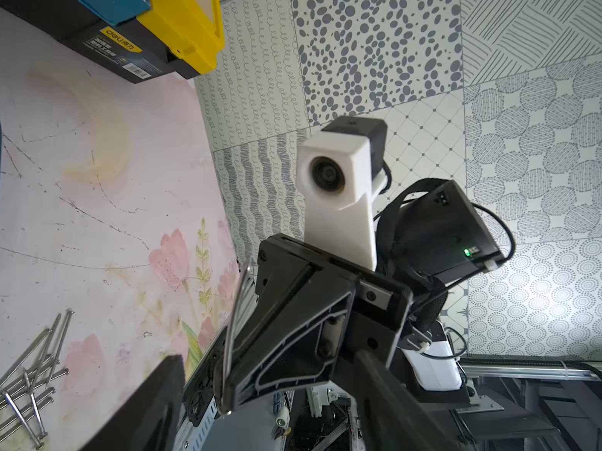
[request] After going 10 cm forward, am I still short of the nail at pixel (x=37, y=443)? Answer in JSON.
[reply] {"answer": false}
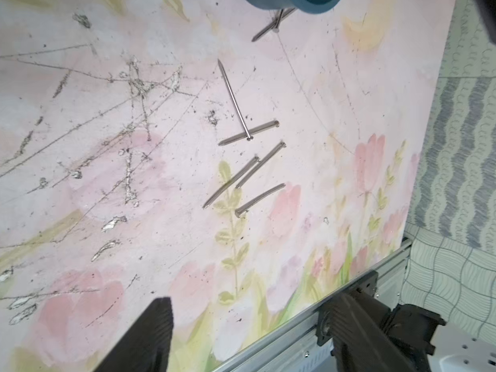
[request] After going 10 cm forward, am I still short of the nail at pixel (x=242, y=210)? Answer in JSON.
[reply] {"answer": true}
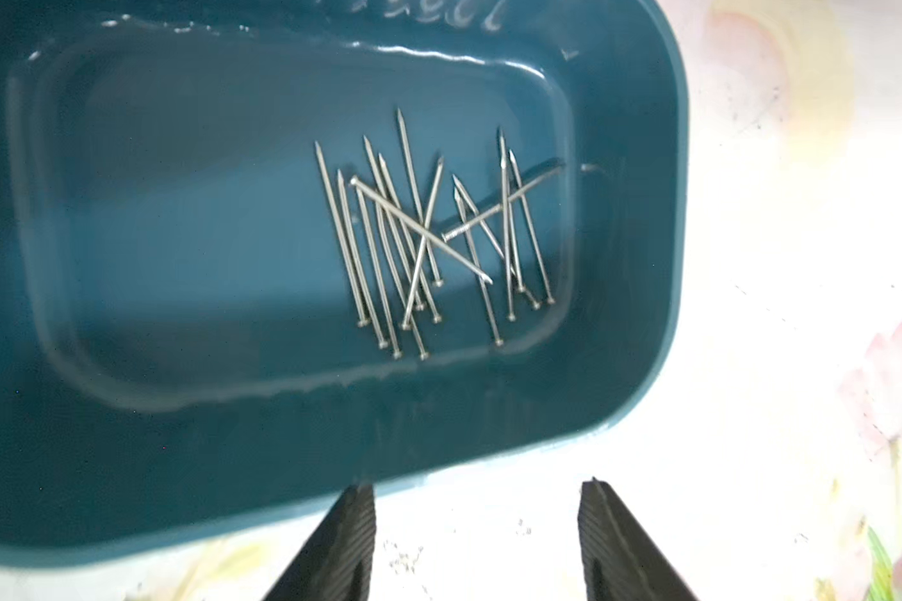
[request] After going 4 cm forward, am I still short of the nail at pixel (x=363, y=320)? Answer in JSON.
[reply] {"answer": true}
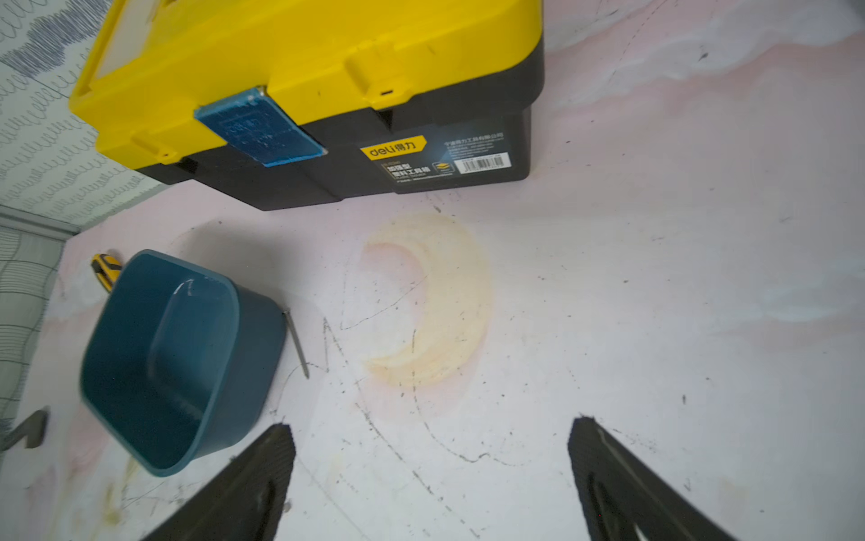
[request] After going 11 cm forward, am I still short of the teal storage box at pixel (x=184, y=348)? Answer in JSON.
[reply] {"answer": true}
